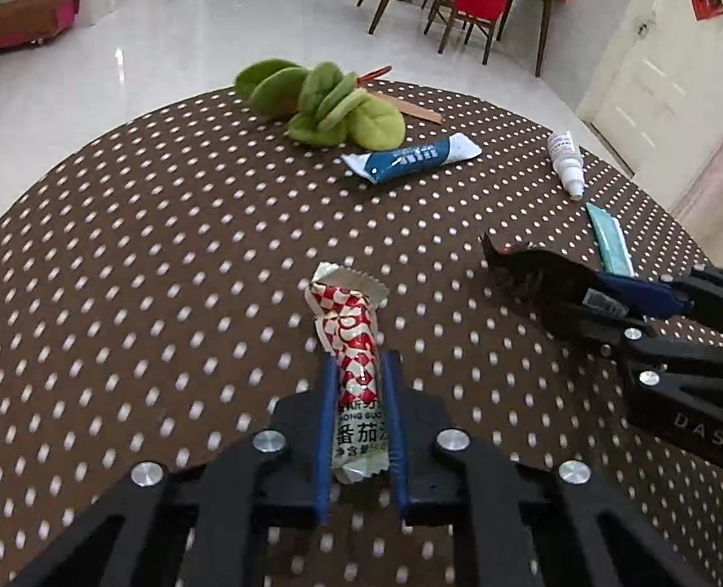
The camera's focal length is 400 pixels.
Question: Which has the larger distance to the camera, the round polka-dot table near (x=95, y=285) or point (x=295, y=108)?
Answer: point (x=295, y=108)

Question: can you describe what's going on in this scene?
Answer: a gripper is reaching over a round table with a dotted cover, with its two fingers on either side of a red and white checkered packet. there's also a soft green leafy-looking item, a blue and white packet, a small white bottle and a teal and white item on the table. another dark gripper is at the right, and chairs and a door are in the background.

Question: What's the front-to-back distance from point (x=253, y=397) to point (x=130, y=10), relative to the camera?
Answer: approximately 202 cm

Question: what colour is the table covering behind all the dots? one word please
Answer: brown

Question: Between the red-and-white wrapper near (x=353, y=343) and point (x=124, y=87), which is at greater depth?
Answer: point (x=124, y=87)

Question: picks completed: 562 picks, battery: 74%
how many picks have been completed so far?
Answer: 562 picks

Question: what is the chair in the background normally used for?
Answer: it's normally used for sitting on.

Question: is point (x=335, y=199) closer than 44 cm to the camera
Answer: yes

